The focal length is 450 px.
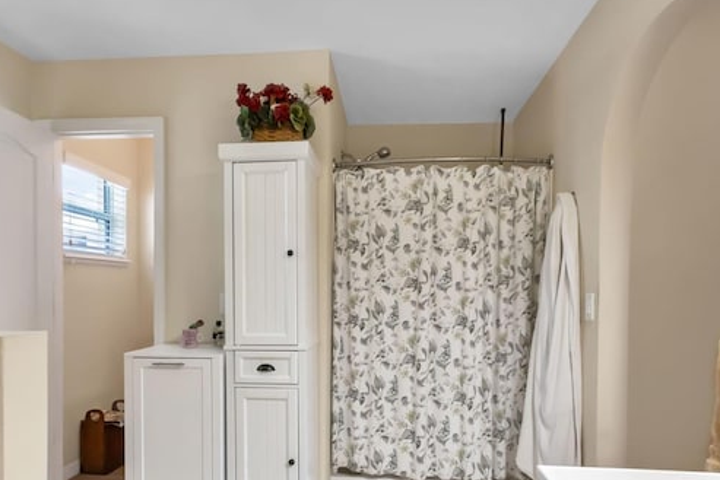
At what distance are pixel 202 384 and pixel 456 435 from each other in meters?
1.40

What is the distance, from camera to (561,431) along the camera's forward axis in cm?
209

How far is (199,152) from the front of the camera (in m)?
2.49

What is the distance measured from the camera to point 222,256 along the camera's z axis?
2.44m

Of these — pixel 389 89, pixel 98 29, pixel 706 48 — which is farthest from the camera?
pixel 389 89

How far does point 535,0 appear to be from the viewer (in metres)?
2.06

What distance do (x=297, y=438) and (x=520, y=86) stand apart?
2.41m

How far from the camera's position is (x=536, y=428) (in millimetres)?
2223

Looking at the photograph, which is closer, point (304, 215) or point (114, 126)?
point (304, 215)

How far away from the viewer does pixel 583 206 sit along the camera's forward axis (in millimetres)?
2146

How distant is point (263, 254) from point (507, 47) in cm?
165

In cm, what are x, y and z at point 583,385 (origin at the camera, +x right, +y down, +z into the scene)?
(102, 67, 207)

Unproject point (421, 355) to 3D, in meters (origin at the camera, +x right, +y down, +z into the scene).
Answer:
(0.34, 0.64, 2.50)

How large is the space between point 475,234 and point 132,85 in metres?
2.06

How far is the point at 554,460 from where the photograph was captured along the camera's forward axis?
2.10m

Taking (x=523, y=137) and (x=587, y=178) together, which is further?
(x=523, y=137)

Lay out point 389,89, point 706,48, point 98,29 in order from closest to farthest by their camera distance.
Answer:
point 706,48, point 98,29, point 389,89

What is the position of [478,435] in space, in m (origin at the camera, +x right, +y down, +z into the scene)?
(0.65, 1.08, 2.46)

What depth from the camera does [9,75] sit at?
240 centimetres

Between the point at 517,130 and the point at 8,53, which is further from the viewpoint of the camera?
the point at 517,130

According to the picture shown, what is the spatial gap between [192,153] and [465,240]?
61.6 inches

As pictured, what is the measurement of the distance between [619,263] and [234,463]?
1913 millimetres

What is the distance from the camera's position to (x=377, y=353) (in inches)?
99.3
